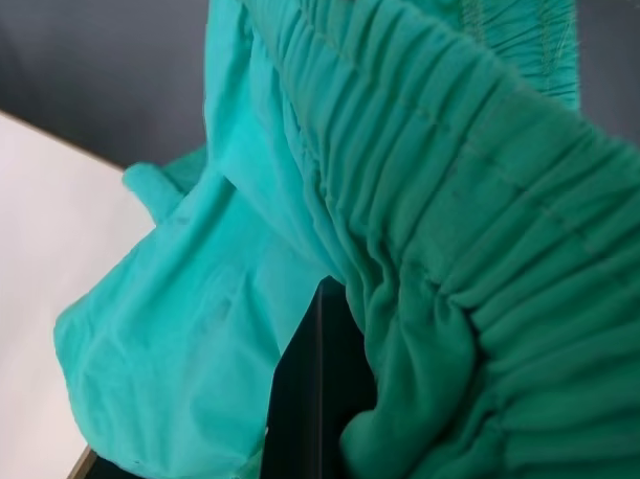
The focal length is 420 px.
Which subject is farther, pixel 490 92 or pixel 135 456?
pixel 135 456

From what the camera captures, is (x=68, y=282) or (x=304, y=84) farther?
(x=68, y=282)

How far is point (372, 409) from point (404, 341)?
1.2cm

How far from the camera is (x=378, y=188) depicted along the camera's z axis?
0.223 feet

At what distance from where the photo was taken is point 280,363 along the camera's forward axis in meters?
0.074

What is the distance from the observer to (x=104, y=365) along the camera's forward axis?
176 mm

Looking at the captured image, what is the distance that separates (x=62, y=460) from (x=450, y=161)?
1.041ft

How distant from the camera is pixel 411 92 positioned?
0.065 metres

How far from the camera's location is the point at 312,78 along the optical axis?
0.248 feet

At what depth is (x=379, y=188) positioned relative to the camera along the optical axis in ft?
0.223

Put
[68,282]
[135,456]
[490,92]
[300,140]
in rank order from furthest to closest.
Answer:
[68,282] > [135,456] > [300,140] > [490,92]

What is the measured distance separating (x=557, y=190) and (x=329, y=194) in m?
0.037

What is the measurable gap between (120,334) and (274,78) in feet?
0.413

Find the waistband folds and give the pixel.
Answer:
(481,231)

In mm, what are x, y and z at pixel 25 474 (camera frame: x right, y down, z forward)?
(-190, 152, 262)

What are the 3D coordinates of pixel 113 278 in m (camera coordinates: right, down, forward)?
(-0.095, 0.018, 0.189)

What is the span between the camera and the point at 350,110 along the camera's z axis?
0.071m

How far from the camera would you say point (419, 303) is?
64 millimetres
